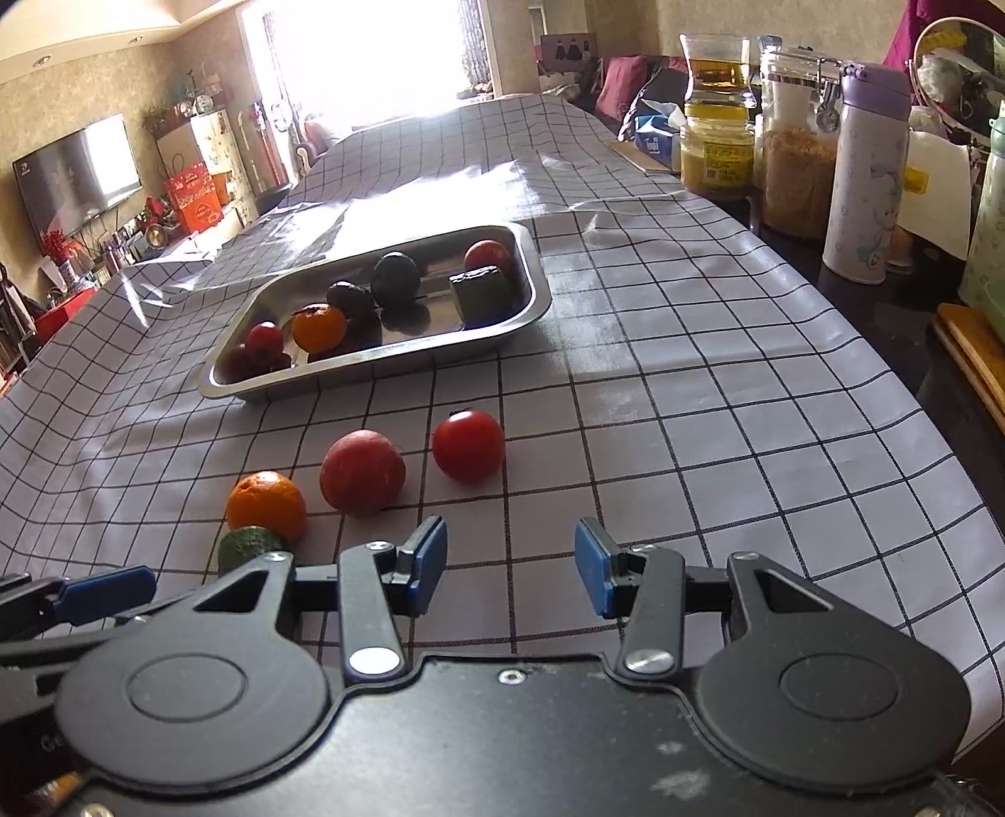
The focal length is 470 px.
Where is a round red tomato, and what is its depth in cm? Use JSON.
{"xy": [469, 444], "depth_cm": 20.8}
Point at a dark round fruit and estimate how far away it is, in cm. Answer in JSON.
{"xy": [396, 276], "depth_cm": 34.8}
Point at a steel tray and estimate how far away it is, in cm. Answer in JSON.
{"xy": [413, 344], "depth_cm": 25.8}
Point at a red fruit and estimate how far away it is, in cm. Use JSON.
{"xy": [361, 481], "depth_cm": 19.6}
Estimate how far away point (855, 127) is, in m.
0.23
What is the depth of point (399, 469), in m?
0.21
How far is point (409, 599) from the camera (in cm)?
8.9
